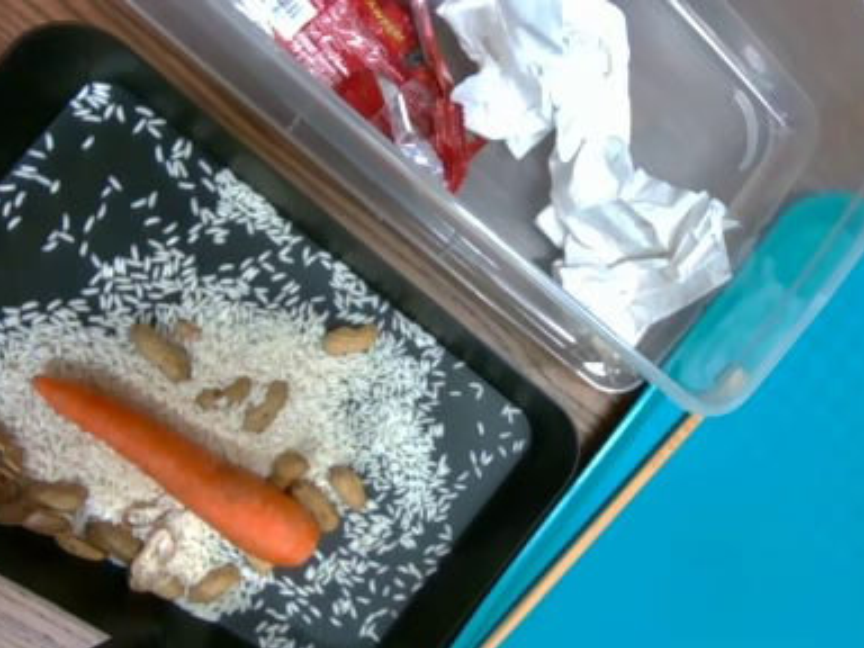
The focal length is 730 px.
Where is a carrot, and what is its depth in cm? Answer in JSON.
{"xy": [248, 509], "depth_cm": 30.7}
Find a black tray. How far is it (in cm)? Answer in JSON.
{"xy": [64, 57], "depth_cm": 28.1}
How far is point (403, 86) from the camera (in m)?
0.305
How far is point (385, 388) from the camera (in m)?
0.343
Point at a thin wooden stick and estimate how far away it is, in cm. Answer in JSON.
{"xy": [574, 554], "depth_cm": 38.0}
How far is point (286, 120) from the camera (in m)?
0.315
